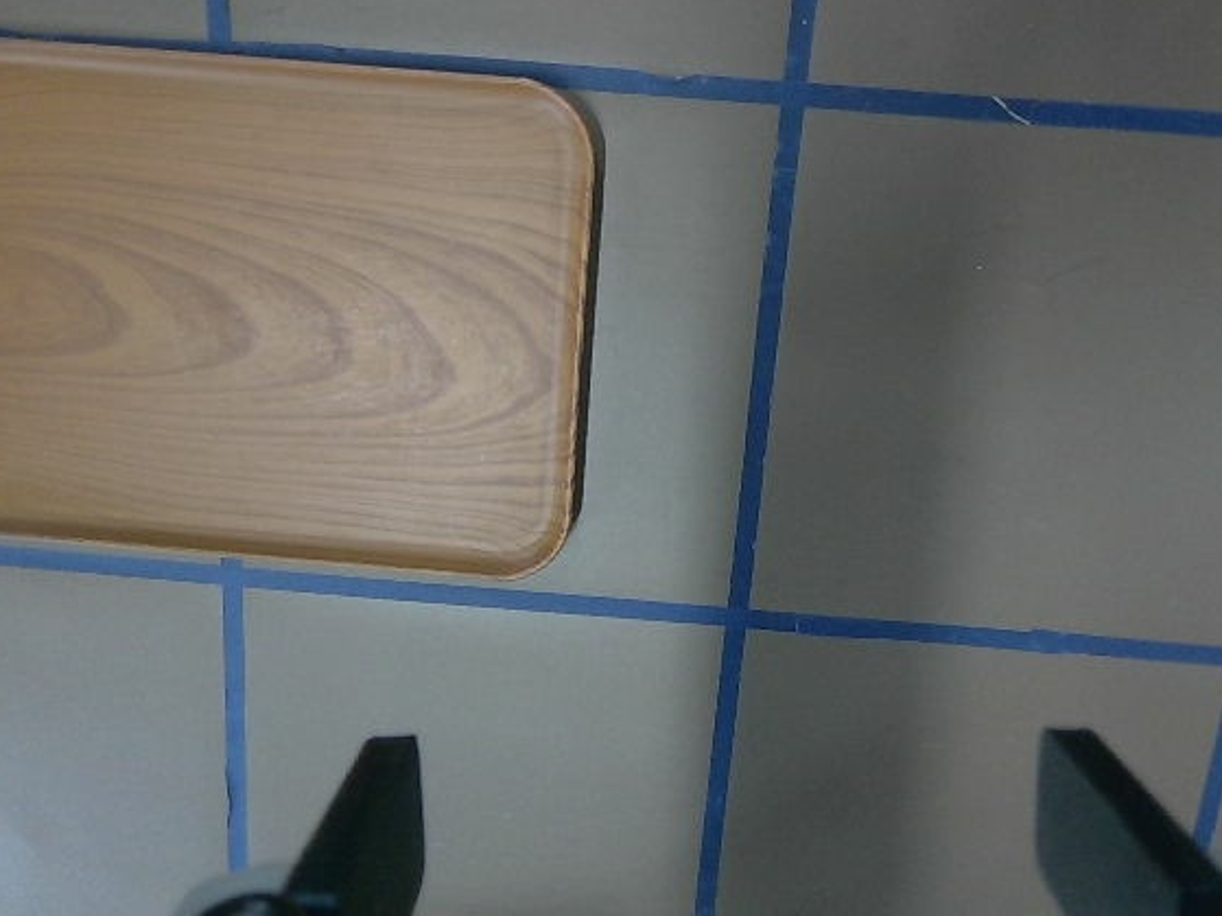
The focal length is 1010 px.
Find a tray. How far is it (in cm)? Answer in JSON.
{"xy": [261, 302], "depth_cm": 45.4}
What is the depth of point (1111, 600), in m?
0.476
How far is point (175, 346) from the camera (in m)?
0.460
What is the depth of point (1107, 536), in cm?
46.9
